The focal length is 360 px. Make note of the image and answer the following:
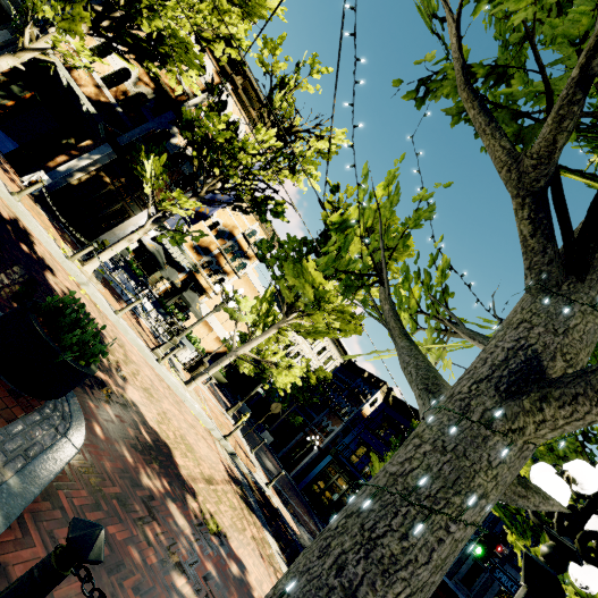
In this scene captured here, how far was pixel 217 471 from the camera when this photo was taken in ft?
31.4

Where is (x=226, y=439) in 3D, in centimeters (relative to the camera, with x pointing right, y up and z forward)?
(-252, -490, 1313)

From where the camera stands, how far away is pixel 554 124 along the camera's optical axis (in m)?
1.24

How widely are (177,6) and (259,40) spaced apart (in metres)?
3.86

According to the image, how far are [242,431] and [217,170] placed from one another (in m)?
15.6

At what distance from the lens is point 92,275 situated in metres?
12.3

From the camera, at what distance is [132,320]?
1340cm

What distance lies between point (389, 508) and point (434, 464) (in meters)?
0.18

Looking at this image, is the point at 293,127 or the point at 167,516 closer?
the point at 167,516

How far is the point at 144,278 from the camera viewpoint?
22.7 metres

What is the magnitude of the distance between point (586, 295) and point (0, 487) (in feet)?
11.9

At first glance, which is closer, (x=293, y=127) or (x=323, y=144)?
(x=293, y=127)

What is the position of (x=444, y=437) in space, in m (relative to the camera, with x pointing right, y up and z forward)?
(0.44, -0.42, 1.11)

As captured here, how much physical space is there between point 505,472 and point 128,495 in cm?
479

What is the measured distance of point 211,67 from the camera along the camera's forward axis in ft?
49.7

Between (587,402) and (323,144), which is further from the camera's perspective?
(323,144)

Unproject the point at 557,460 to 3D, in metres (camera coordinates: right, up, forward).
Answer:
(4.10, -2.54, 5.72)

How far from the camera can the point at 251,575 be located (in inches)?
255

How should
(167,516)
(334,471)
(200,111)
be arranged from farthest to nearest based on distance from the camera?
1. (334,471)
2. (200,111)
3. (167,516)

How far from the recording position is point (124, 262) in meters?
15.4

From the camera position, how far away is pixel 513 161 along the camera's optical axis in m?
1.39

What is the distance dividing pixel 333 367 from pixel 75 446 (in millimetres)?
41991

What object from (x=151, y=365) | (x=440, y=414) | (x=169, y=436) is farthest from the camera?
(x=151, y=365)
